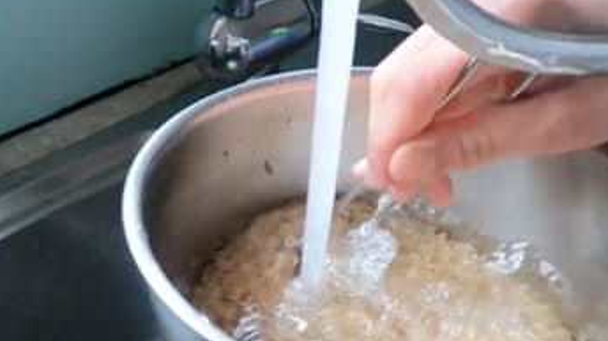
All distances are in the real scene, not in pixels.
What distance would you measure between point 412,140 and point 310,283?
0.51 feet

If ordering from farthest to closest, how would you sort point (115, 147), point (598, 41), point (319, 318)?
point (115, 147) > point (319, 318) > point (598, 41)

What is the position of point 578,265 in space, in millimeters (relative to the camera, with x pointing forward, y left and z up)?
(557, -158, -56)

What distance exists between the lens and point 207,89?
2.50 feet

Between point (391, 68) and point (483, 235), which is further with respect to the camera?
point (483, 235)

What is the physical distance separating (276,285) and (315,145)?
96mm

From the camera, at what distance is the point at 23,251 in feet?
2.01

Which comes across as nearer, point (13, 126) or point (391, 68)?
point (391, 68)

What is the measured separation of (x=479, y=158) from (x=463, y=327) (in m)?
0.16

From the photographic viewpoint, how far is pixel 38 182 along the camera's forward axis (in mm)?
635

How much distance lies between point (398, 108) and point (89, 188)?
28cm

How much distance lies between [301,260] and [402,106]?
6.5 inches

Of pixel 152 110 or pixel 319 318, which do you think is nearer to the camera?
pixel 319 318

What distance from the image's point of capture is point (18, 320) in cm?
63

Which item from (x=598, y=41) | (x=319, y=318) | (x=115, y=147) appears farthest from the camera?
(x=115, y=147)

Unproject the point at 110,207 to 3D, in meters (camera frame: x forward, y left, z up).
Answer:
(0.66, 0.14, -0.03)

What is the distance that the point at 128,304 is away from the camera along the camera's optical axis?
0.69m

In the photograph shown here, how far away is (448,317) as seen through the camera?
0.57m

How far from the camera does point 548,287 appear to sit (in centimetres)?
58

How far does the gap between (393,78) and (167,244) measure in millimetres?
160

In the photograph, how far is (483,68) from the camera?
44cm

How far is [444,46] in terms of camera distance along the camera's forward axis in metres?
0.44

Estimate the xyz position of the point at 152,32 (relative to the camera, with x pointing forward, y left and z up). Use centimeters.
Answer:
(76, 12, 11)
